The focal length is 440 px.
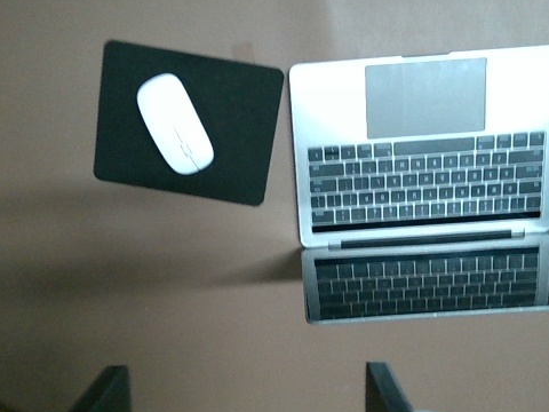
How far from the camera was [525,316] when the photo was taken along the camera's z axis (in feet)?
1.813

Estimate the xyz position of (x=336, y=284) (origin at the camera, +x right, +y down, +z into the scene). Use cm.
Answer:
(5.9, 7.4, 41.8)

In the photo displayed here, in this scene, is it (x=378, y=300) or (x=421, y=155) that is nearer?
(x=378, y=300)

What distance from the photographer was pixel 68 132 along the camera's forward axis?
1.706 feet

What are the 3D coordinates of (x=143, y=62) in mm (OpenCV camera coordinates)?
(-148, -162, 500)

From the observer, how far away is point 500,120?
496 millimetres

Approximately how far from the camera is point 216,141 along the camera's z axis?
51.6cm

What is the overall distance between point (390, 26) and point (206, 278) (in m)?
0.364

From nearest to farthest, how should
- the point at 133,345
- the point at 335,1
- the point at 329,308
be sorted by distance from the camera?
the point at 329,308 < the point at 335,1 < the point at 133,345

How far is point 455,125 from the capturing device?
49.9 cm

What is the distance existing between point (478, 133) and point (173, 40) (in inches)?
14.15

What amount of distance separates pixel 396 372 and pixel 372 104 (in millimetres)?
343

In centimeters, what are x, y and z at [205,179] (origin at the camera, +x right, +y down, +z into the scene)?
(-8.2, -3.2, 52.7)

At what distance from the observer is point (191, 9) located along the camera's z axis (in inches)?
19.19

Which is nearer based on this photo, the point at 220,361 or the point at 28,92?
the point at 28,92

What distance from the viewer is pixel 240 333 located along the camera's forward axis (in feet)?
1.867

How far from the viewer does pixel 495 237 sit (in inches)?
20.71

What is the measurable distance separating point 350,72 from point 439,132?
0.399ft

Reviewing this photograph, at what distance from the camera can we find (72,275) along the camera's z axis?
55.8cm

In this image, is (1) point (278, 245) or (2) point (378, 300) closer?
(2) point (378, 300)

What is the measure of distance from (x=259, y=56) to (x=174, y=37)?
0.097 meters

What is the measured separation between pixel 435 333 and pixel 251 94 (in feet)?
1.230

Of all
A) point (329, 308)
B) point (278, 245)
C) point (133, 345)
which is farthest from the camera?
point (133, 345)
